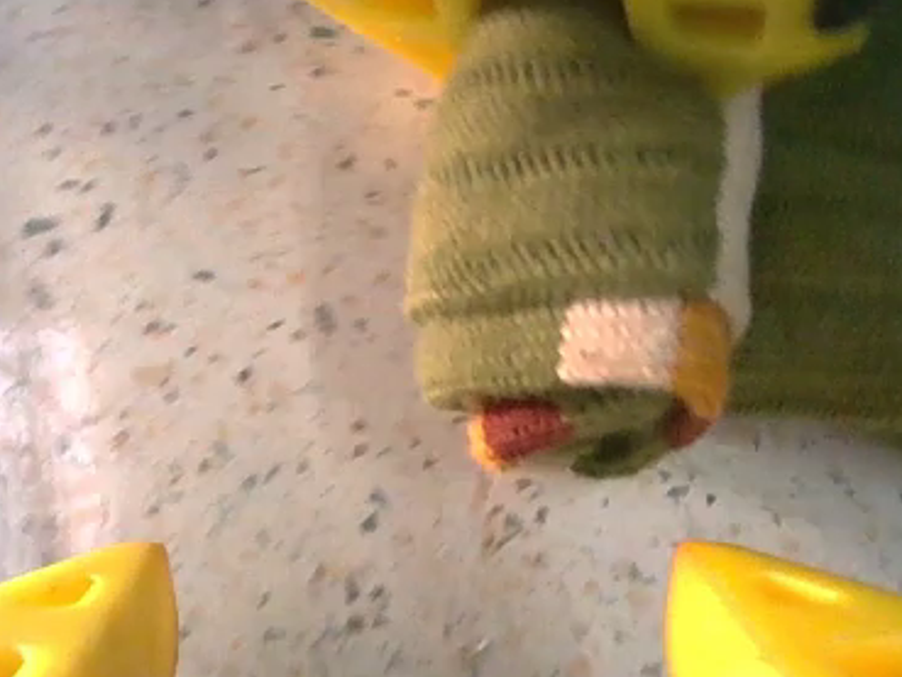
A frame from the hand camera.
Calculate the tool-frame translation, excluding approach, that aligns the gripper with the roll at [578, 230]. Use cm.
It's 1.7 cm right and 2.7 cm up.
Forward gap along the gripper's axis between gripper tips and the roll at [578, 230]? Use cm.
Roughly 2.6 cm.
